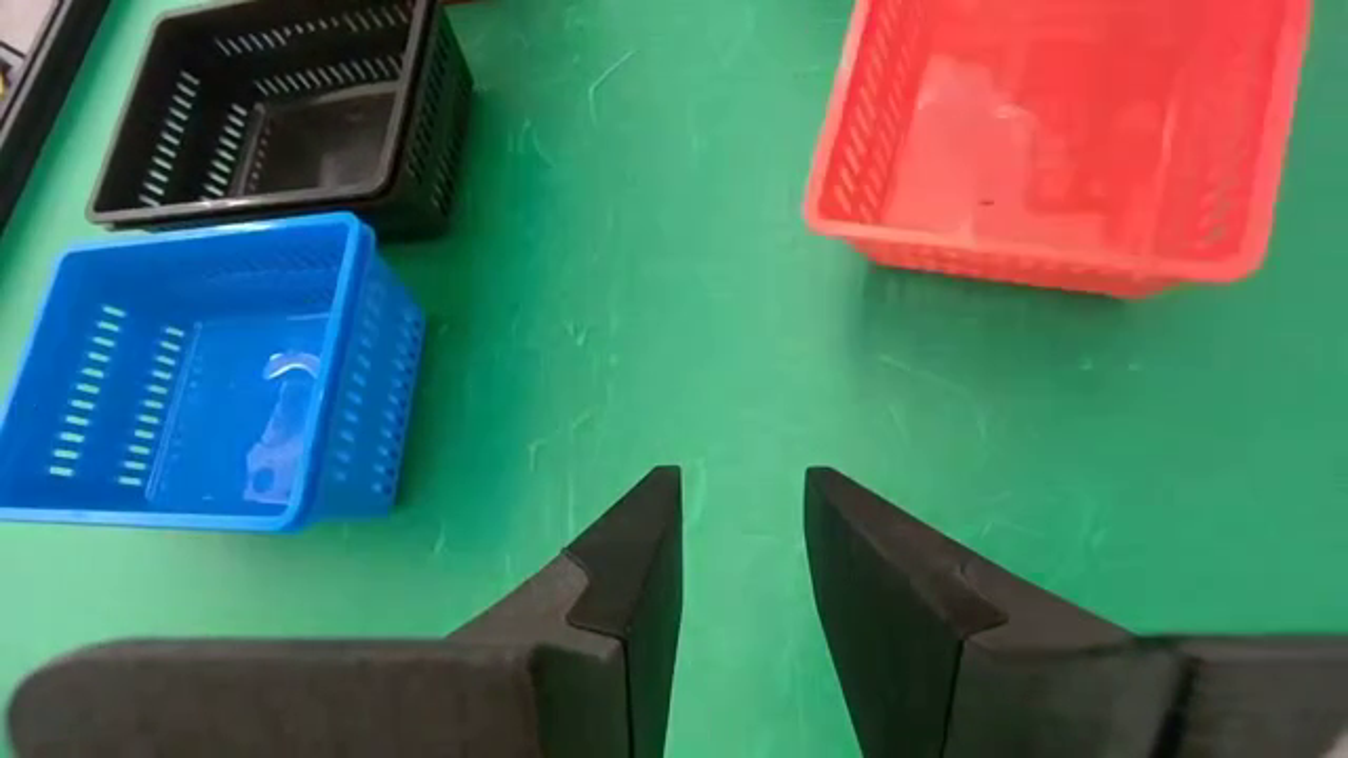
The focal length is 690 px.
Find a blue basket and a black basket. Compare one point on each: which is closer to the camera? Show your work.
Blue basket: at (213, 396), depth ≈ 31.2 cm
Black basket: at (298, 108), depth ≈ 35.4 cm
Comparison: 31.2 < 35.4
Answer: blue basket
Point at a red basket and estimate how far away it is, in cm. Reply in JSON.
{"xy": [1056, 137], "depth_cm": 24.7}
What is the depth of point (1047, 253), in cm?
18.8
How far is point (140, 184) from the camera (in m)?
0.307
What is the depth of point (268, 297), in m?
0.299
